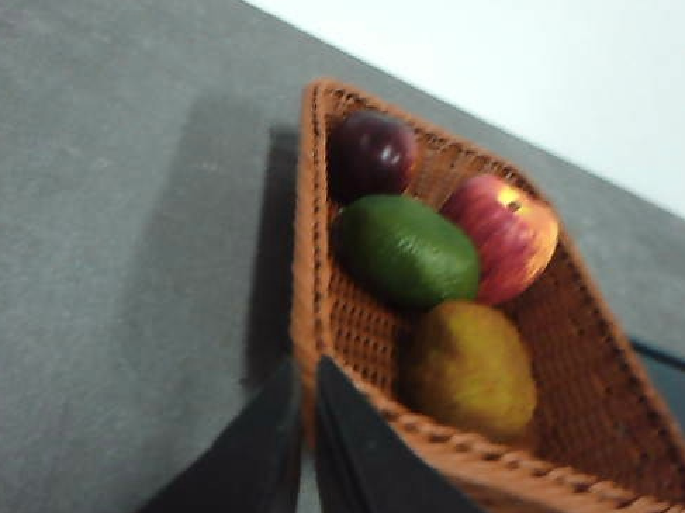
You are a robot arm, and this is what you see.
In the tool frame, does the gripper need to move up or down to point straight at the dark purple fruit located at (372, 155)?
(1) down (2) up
1
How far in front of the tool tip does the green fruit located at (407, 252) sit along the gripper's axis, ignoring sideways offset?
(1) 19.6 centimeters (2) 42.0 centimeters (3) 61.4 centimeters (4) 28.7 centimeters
1
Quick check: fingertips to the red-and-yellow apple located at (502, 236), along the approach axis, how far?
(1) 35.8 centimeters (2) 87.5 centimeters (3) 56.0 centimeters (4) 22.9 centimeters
4
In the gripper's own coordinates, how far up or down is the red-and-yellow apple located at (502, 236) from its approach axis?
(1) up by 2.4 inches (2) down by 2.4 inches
2
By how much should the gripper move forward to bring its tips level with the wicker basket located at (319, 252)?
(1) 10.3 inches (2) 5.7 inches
2
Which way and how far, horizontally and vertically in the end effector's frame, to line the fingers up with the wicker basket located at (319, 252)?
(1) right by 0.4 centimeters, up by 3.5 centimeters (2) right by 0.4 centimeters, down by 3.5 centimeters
2
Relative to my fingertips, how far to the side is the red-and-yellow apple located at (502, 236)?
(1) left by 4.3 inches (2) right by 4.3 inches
2
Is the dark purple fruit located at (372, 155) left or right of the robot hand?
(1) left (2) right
2
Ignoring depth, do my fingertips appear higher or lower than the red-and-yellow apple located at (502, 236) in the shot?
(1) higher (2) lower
2
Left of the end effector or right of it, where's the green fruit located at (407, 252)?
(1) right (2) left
1
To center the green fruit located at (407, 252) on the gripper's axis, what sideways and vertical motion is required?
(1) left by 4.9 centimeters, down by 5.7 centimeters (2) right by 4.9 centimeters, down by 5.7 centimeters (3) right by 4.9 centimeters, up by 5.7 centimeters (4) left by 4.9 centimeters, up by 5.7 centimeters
2
